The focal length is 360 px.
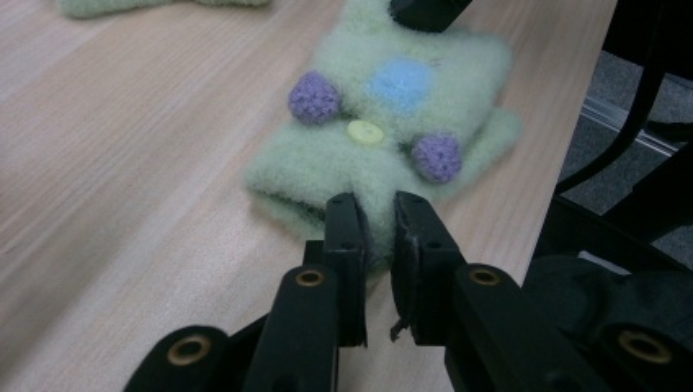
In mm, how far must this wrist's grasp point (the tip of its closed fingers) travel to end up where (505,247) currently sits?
50

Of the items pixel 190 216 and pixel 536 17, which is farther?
pixel 536 17

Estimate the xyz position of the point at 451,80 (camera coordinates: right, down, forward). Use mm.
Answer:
(36, -40, 122)

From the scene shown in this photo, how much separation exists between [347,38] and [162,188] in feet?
0.28

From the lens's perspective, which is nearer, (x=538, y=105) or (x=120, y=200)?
(x=120, y=200)

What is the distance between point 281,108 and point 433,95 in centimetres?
5.8

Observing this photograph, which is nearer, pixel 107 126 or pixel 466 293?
pixel 466 293

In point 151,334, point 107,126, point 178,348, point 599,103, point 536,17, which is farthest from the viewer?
point 599,103

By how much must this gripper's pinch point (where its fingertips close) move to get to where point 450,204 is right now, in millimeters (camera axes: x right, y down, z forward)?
(28, -4, 17)

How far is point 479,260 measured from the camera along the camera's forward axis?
0.402ft

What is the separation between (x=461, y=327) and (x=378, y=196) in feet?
0.12

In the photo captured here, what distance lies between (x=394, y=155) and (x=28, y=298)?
114 millimetres

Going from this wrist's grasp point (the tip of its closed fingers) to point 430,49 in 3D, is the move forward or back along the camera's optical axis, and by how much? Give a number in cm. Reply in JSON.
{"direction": "forward", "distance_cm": 1.8}

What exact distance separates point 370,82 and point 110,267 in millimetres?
98

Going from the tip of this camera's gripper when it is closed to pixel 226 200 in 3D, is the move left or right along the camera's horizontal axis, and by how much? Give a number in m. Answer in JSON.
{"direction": "left", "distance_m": 0.050}

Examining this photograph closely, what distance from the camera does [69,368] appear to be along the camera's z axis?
0.09 metres

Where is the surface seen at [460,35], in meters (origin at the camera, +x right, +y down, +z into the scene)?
(0.045, -0.064, 0.139)

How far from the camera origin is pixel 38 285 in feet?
0.33

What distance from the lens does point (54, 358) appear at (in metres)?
0.10

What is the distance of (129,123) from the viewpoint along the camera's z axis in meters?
0.13

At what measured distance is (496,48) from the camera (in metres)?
0.14

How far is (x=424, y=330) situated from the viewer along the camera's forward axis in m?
0.07

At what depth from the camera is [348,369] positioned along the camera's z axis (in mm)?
103

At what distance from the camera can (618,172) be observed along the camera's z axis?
102.8cm

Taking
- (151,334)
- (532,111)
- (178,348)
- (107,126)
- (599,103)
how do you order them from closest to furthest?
(178,348) < (151,334) < (107,126) < (532,111) < (599,103)

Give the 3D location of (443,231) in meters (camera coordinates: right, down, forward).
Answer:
(0.021, 0.008, 0.077)

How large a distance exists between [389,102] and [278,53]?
64mm
